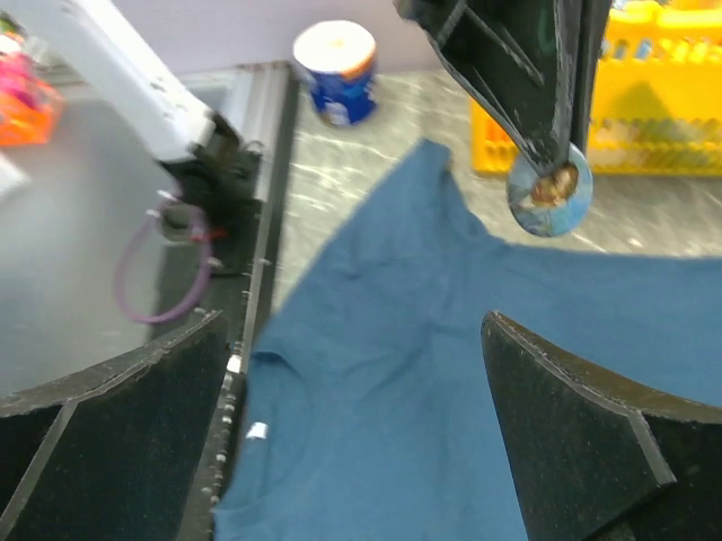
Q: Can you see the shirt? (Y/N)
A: Y
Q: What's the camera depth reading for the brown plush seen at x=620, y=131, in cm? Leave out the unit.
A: brown plush not visible
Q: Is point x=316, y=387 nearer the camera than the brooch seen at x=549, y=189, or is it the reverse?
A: brooch seen at x=549, y=189
